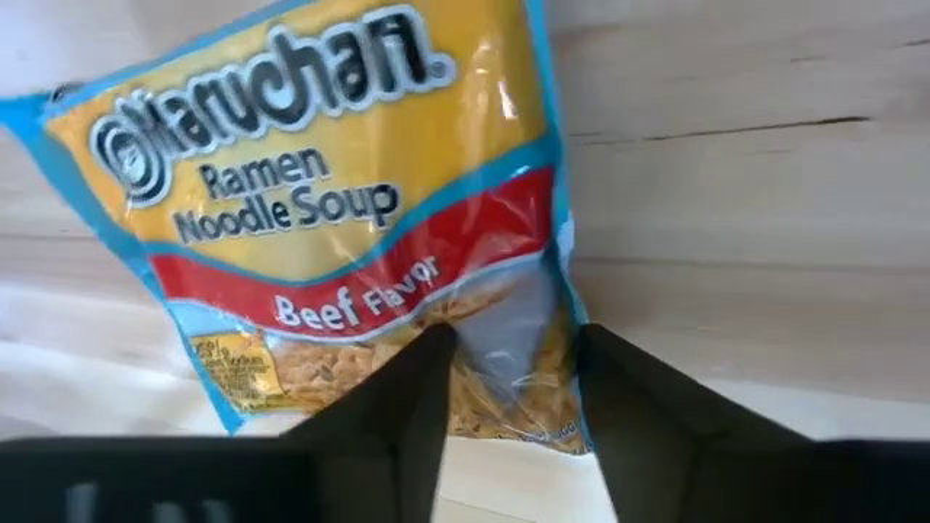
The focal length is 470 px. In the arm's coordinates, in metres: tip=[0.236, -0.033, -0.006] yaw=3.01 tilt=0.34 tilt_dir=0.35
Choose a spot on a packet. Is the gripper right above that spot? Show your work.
Packet: pixel (308, 167)
Where the gripper would land: (517, 345)
Gap right in the image ≈ -0.043 m
Gap up in the image ≈ 0.041 m
Image right, in the arm's axes = (cos(yaw), sin(yaw)) = (cos(3.01), sin(3.01)) = (-0.991, 0.131)
Image up, in the arm's axes = (-sin(yaw), cos(yaw)) = (-0.131, -0.991)
Move = gap right × image right + gap up × image up = -0.043 × (-0.991, 0.131) + 0.041 × (-0.131, -0.991) = (0.037, -0.046) m
Goal = tip + move = (0.236, -0.033) + (0.037, -0.046) = (0.273, -0.079) m
Length of the move = √(0.037² + (-0.046)²) = 0.059 m
Lined up (within 0.02 m)? 0.059 ≥ 0.02, so no
